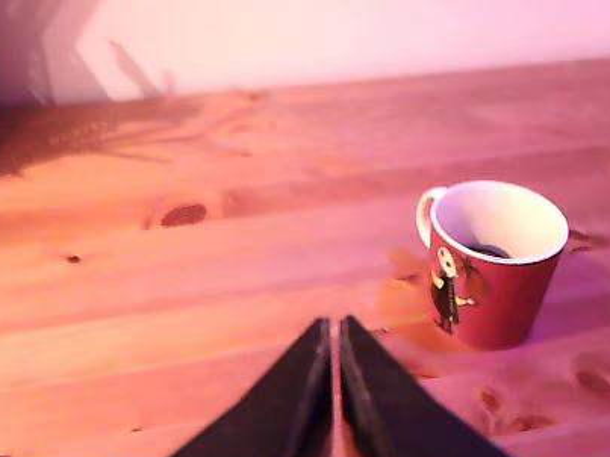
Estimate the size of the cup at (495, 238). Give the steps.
True span ≈ 10.9 cm
Endpoints: (484, 180), (515, 345)
Span in the image = √((515 − 484)² + (345 − 180)²) = 168 px
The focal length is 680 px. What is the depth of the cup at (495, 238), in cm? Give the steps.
Depth = focal length × true span / span in the image = 680 × 10.9 / 168 = 44.1 cm
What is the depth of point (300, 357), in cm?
10.9
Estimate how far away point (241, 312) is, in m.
0.47
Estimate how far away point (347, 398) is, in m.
0.11
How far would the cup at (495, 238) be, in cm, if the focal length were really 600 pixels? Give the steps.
Depth = focal length × true span / span in the image = 600 × 10.9 / 168 = 38.9 cm
